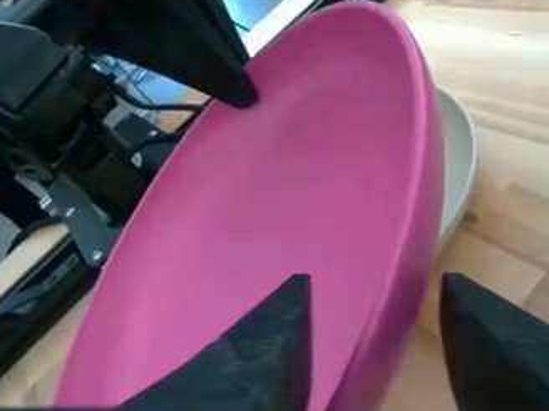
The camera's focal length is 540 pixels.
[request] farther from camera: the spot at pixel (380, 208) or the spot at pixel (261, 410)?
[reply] The more distant is the spot at pixel (380, 208).
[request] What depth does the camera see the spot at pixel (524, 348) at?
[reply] Around 0.070 m.
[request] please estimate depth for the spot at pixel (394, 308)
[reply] I'd say 0.089 m.
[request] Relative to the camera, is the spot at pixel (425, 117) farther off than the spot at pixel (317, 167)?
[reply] No
